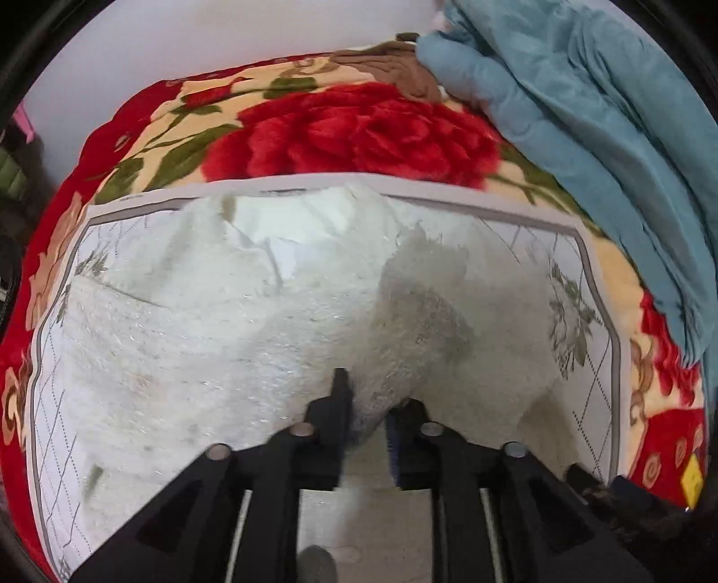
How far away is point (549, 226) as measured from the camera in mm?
245

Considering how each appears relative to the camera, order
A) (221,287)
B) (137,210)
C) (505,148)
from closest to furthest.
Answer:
(221,287) → (137,210) → (505,148)

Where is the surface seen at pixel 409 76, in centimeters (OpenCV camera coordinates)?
(9.5, -44.7, 39.4)

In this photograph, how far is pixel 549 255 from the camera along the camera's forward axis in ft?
0.73

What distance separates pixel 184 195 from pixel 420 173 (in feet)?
0.96

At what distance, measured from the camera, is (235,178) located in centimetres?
28.4

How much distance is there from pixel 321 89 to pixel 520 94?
34.9cm

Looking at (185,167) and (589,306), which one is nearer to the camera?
(589,306)

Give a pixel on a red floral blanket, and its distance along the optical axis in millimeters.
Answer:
(359, 130), 321 millimeters

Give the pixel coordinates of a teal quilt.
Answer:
(605, 134)

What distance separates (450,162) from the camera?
0.981 feet

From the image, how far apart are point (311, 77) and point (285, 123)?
0.695 ft

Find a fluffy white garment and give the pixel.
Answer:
(215, 323)

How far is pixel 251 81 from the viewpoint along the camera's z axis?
0.41 meters

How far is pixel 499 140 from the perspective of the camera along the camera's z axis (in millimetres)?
336

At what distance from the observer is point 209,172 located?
0.954ft

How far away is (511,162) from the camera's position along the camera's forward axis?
0.32m

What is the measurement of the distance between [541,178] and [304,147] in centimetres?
33.8

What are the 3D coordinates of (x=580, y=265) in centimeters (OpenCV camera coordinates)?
(23.6, -4.2, 22.3)

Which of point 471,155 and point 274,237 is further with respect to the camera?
point 471,155

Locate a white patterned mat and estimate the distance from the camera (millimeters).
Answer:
[579,250], 233 millimeters

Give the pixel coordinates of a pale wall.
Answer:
(179, 35)
